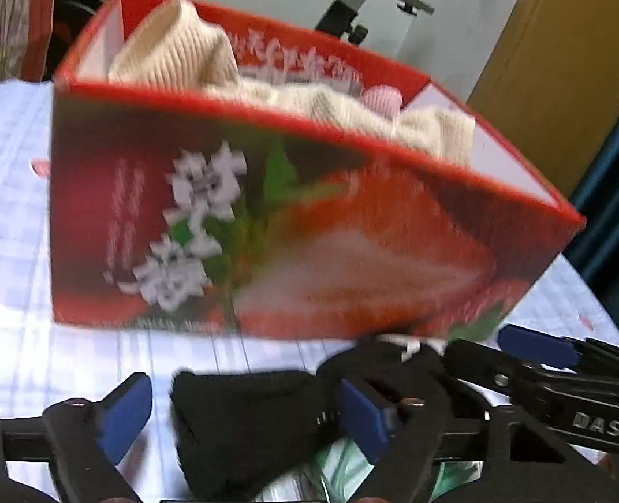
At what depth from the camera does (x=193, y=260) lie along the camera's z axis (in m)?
0.18

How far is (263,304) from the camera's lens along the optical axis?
214 mm

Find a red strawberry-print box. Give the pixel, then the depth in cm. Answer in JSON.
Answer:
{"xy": [253, 235], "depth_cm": 18.2}

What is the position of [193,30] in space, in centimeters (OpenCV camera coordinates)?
(-5.7, -11.8, 20.2)

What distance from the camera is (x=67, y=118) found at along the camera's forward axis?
12.4 cm

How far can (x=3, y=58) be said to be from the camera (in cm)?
60.2

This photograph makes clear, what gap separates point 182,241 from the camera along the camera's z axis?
0.17 meters

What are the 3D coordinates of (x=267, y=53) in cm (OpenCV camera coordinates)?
(-3.1, -16.9, 34.1)

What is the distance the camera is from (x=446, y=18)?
976 mm

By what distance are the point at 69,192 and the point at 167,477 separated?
124mm

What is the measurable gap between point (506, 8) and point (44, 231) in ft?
3.03

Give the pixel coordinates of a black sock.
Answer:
(242, 425)

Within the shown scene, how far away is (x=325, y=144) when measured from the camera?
16.1 centimetres

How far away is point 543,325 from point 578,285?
0.17 meters

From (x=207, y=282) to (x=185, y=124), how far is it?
79 millimetres

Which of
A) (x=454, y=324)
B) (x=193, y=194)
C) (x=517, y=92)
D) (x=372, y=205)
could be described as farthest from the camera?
(x=517, y=92)

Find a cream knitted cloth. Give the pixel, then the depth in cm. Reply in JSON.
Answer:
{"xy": [184, 44], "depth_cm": 20.0}

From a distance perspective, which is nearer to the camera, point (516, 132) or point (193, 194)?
point (193, 194)

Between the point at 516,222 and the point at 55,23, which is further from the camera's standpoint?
the point at 55,23

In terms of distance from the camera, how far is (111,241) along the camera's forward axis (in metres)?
0.16
